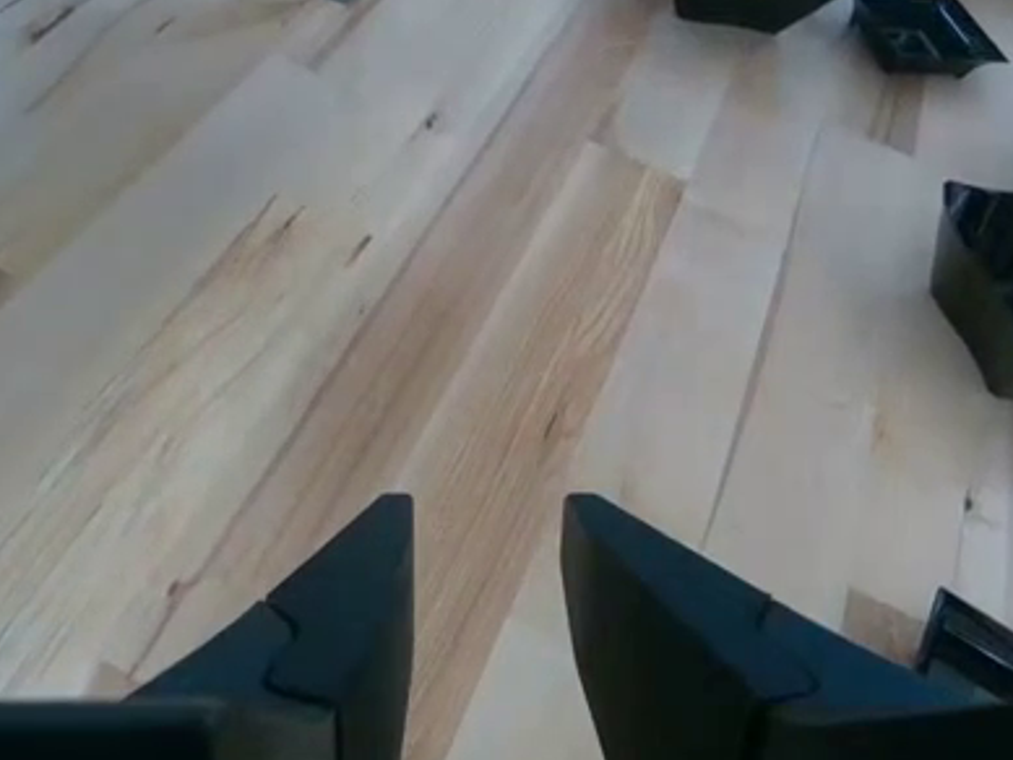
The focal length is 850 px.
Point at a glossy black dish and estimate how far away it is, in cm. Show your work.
Position in the image: (923, 35)
Endpoints: (855, 25), (987, 35)
Size in the image = √((987 − 855)² + (35 − 25)²) = 132 px
Actual size ≈ 6.5 cm
Depth = focal length × actual size / size in the image = 850 × 6.5 / 132 = 41.9 cm
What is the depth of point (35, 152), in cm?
29.4
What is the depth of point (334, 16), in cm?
36.7
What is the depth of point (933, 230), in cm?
34.4
